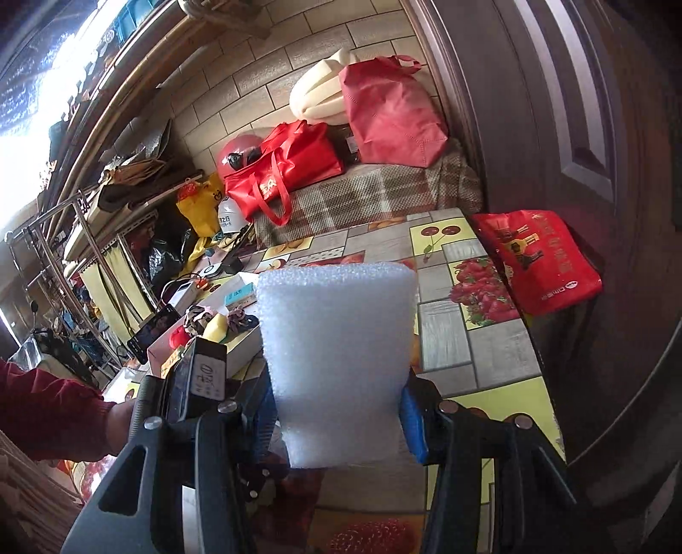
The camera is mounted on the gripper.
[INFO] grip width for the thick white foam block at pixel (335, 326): 47 mm.
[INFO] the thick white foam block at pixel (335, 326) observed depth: 78 mm.
